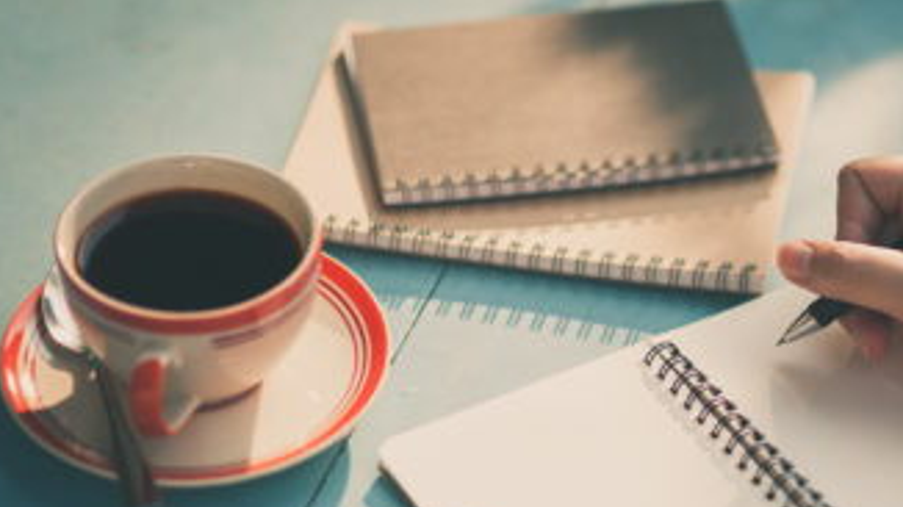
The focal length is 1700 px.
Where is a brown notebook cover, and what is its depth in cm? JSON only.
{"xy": [563, 220], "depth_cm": 67.1}
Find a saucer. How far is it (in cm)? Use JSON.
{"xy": [228, 428], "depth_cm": 57.7}
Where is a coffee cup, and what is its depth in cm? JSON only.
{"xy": [186, 278], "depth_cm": 56.3}
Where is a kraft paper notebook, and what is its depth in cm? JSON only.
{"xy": [757, 488], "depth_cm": 58.8}
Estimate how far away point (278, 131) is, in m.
0.702
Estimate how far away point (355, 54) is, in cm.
72.5
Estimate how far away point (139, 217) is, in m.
0.567
